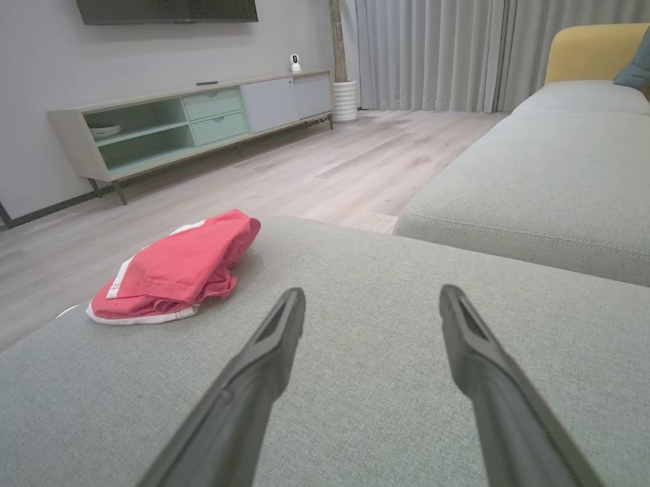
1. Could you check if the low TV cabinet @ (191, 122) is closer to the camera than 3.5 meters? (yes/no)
yes
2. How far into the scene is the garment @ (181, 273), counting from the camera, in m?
0.380 meters
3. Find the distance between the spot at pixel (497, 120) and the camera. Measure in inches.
115.7 inches
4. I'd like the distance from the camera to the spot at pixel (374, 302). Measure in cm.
34.1 centimeters
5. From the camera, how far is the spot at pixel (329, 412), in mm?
238 millimeters
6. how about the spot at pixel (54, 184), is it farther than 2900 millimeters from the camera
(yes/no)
no
